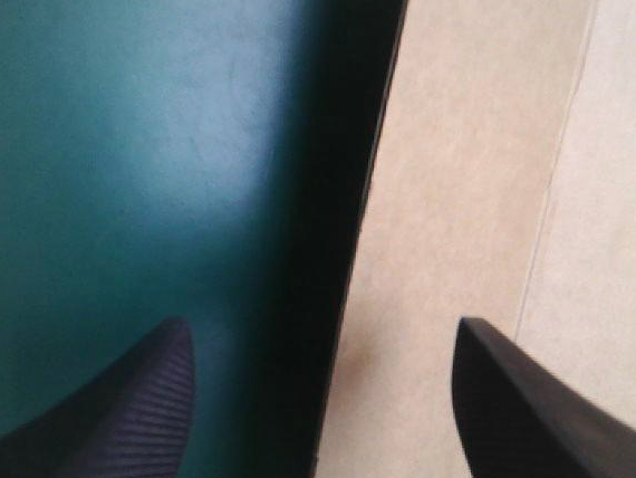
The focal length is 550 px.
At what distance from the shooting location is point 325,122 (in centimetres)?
16.5

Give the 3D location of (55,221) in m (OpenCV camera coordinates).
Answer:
(-0.067, -0.005, 0.144)

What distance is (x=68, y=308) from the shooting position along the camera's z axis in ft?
0.49

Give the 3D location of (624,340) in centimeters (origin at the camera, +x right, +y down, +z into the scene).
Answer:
(12.6, 4.1, 23.0)

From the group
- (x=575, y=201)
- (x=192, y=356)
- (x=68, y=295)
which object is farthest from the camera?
(x=575, y=201)

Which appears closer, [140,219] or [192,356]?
[192,356]

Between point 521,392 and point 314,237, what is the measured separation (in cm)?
9.3

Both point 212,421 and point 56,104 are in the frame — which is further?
point 212,421

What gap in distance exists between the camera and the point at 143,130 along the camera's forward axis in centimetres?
14.7

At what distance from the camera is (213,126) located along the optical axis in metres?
0.15

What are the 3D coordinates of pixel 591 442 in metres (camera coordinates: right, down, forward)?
(0.036, 0.027, 0.074)

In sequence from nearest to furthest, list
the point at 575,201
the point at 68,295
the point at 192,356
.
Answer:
the point at 192,356 → the point at 68,295 → the point at 575,201

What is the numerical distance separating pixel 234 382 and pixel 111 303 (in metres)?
0.04

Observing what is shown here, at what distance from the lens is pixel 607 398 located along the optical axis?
232 mm

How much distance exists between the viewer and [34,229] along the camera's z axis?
0.467 ft

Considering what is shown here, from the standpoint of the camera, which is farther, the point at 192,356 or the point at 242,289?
the point at 242,289

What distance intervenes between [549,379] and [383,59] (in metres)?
0.11

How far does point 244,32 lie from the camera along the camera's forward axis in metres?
0.15

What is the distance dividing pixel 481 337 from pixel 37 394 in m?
0.12

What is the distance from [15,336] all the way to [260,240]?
0.07 meters

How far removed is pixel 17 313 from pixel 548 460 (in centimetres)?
12.8

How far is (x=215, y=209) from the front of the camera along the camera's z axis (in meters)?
0.16

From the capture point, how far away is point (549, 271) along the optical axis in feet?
0.69
